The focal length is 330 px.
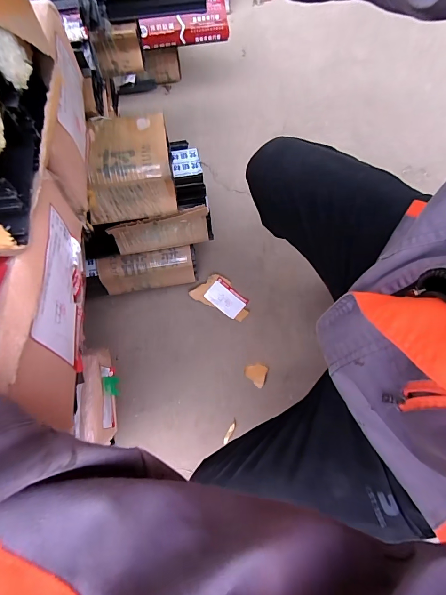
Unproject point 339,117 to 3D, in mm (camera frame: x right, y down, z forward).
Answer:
(350, -541, 977)

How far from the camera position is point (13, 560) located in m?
0.091

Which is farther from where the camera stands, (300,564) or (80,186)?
(80,186)

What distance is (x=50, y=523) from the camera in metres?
0.098

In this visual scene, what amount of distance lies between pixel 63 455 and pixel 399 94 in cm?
120.6

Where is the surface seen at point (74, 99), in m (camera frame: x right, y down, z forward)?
(-0.132, -0.176, 0.288)

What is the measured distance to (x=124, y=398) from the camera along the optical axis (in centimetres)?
71.2

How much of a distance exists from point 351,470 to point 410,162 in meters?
0.861

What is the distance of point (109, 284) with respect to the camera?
27.94 inches

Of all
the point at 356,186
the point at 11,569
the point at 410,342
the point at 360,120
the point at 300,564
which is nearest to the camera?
the point at 11,569

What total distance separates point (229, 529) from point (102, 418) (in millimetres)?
424

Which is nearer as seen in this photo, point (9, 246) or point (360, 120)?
point (9, 246)

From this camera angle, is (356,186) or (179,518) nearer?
(179,518)

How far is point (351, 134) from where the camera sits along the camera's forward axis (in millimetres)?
955

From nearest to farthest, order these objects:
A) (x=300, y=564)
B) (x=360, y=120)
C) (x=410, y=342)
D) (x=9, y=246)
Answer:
1. (x=300, y=564)
2. (x=9, y=246)
3. (x=410, y=342)
4. (x=360, y=120)

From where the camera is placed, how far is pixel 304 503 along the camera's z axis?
366mm

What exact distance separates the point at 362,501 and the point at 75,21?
0.617m

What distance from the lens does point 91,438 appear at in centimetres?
46.6

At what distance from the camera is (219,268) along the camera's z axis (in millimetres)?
811

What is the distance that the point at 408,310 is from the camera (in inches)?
8.39

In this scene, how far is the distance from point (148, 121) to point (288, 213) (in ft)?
0.903

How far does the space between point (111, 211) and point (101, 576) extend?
0.489 meters

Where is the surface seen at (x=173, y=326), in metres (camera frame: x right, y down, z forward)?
(-0.117, 0.070, 0.771)
